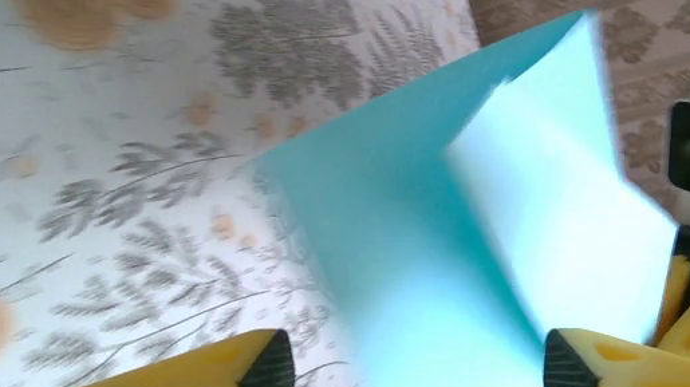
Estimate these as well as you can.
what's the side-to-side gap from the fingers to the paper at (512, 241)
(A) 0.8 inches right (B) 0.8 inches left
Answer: A
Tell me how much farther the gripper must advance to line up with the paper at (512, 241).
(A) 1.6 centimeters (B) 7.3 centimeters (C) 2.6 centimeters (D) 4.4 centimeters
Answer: C
